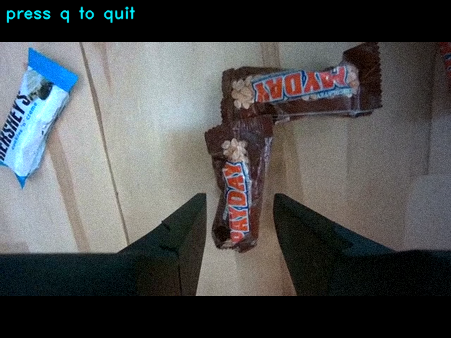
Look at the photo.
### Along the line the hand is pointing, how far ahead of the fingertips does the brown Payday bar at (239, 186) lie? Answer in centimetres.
Around 2.8 cm forward.

